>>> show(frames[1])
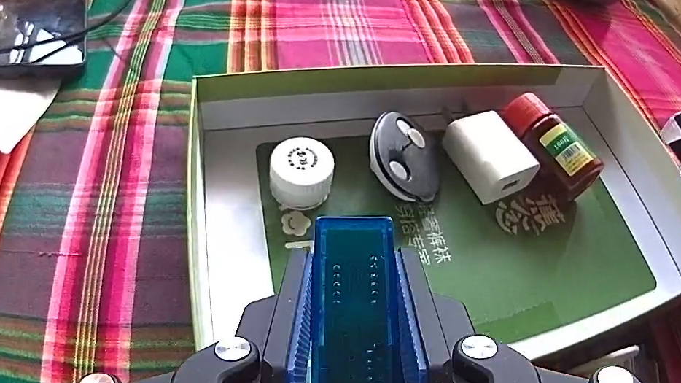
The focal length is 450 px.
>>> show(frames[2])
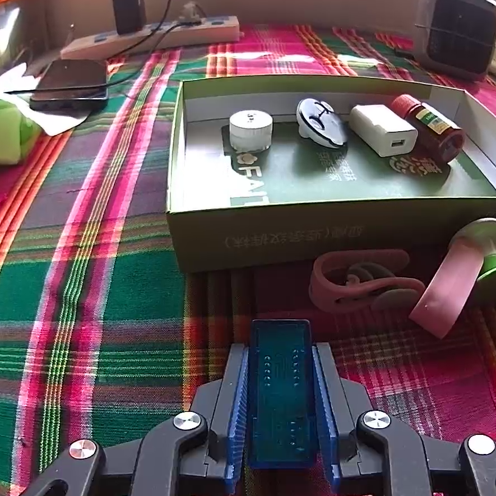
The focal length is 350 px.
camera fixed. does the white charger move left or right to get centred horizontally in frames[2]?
left
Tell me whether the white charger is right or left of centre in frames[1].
right
